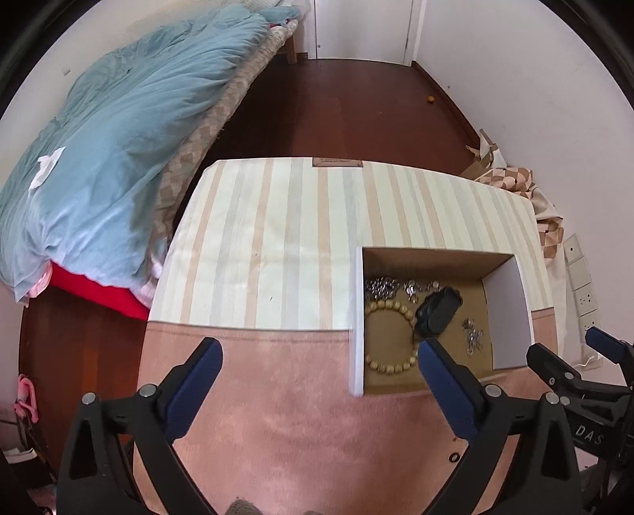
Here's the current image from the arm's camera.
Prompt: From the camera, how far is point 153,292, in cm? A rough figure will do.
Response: Around 35 centimetres.

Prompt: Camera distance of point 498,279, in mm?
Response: Around 222 millimetres.

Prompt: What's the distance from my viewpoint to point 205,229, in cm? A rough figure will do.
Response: Around 30 centimetres.

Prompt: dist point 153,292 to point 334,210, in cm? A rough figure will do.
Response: Around 33 centimetres.

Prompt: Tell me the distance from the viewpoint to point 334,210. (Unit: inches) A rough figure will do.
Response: Around 12 inches.

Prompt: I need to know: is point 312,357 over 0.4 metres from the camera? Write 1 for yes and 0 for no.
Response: 0

